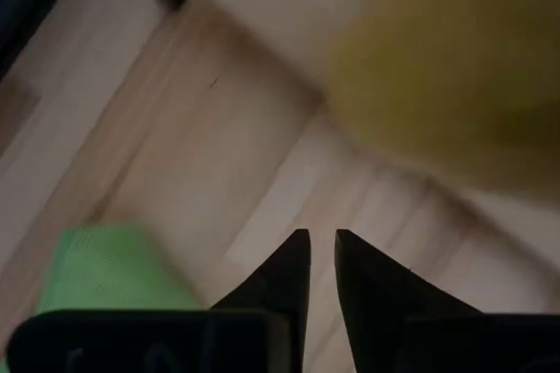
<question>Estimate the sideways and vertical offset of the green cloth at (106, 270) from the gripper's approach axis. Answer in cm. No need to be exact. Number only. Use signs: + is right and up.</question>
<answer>[-9, -3]</answer>
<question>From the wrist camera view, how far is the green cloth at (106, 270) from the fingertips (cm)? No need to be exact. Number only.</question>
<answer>10</answer>
